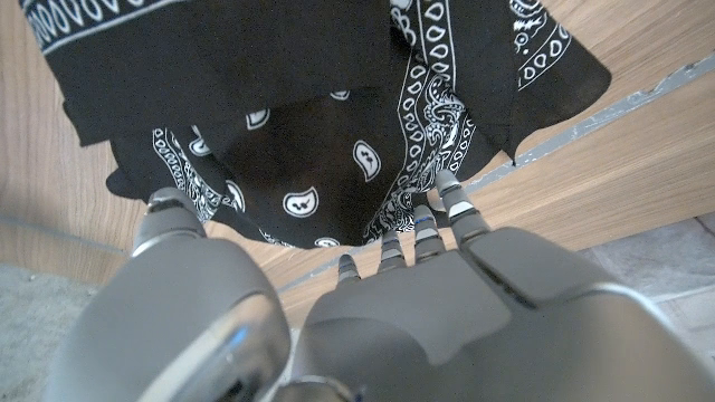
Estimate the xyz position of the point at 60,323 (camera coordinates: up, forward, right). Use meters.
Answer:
(-0.206, 0.482, -0.564)

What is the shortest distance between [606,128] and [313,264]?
1.407 ft

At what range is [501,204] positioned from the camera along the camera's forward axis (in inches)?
12.74

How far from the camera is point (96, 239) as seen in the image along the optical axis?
0.41 meters

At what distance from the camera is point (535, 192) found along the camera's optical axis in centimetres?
30.4

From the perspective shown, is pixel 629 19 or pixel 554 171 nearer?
pixel 629 19

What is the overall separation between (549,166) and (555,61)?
122 mm

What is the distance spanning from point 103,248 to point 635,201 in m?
0.80

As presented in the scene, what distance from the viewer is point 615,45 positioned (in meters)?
0.18

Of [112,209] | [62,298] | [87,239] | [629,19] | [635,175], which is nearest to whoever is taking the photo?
[629,19]

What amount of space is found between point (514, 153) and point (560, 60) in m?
0.07

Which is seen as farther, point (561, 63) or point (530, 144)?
point (530, 144)

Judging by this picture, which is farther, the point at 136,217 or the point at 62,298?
the point at 62,298

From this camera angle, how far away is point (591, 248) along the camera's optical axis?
1.314 ft

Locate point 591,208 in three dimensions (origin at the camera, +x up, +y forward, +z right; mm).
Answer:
(-1, 325, 313)

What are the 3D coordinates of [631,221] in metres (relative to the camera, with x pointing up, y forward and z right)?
(-0.018, 0.346, 0.388)

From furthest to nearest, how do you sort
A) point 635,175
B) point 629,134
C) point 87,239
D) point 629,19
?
point 87,239 → point 635,175 → point 629,134 → point 629,19

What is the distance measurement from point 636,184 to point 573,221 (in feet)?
0.25

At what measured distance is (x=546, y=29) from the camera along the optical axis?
171 millimetres

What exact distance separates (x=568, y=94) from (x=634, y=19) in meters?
0.05

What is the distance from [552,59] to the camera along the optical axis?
0.18 meters

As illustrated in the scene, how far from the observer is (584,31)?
17.5 cm

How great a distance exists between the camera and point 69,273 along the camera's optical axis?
0.51 meters
